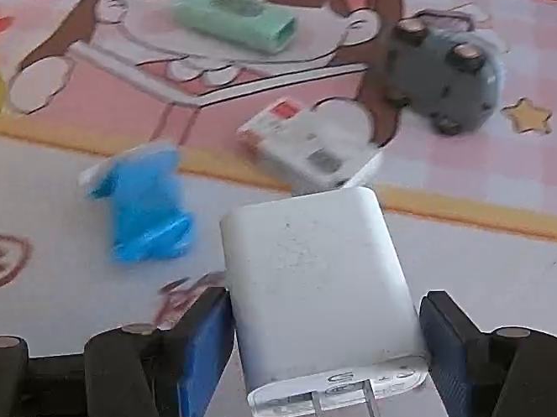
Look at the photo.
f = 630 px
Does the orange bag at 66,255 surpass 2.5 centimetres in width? I can't answer that: there isn't an orange bag in the photo.
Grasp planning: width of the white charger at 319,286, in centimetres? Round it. 4 centimetres
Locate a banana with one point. This photo doesn't show any banana.
